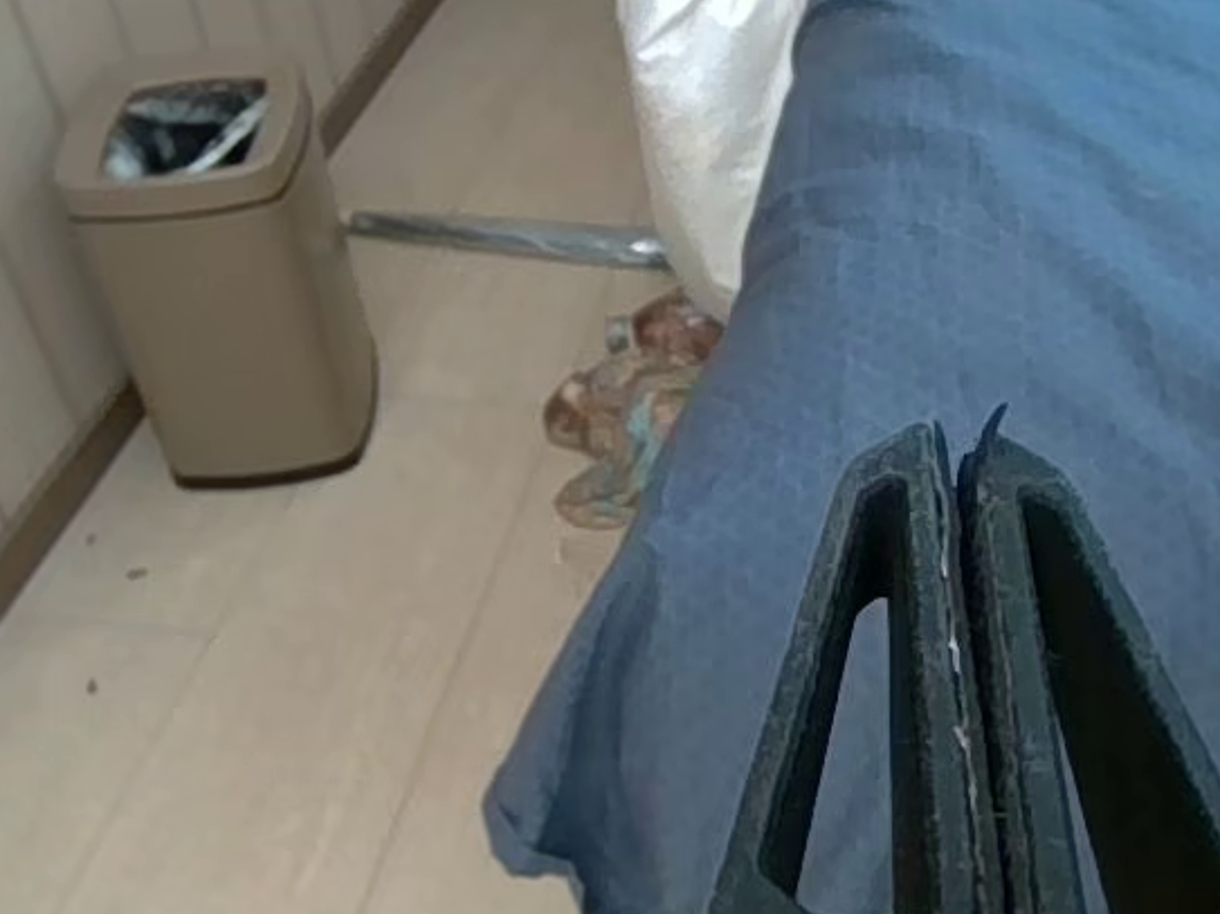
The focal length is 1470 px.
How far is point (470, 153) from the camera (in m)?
1.711
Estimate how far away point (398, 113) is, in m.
1.772
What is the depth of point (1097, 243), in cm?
47.3
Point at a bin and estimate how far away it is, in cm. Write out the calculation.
Pixel: (221, 277)
Endpoints: (166, 60), (269, 483)
Size in pixels = √((269 - 166)² + (483 - 60)²) = 435 px
Actual size ≈ 37.6 cm
Depth = focal length · actual size / size in pixels = 1470 · 37.6 / 435 = 127.1 cm
